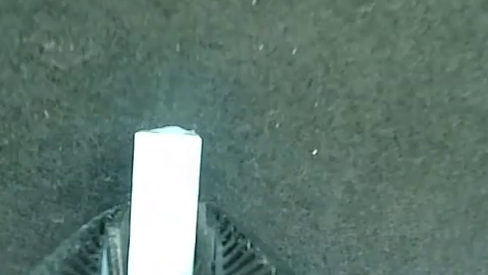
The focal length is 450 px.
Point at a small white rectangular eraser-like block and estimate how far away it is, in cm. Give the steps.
Location: (164, 247)
Endpoints: (128, 251), (193, 255)
Apparent span = √((193 - 128)² + (255 - 251)²) = 65 px
Actual span ≈ 1.7 cm
Depth = focal length · actual span / apparent span = 450 · 1.7 / 65 = 11.8 cm
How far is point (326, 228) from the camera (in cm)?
13.6
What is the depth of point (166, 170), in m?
0.114
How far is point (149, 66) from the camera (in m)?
0.124
